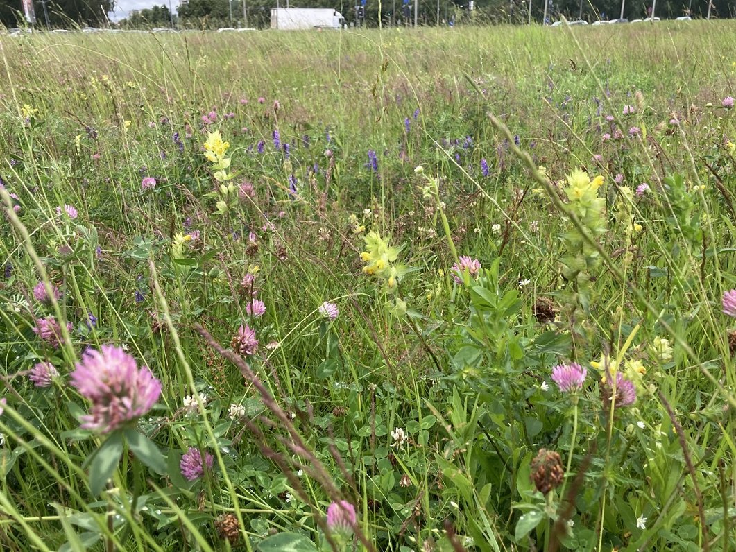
The camera is separated from the green leaf @ (x=105, y=462) by 0.238 meters.
Measured from the camera, the wildflower @ (x=114, y=387) is 0.235 meters away.
The wildflower @ (x=114, y=387) and the green leaf @ (x=105, y=462) are 0.026 meters apart.
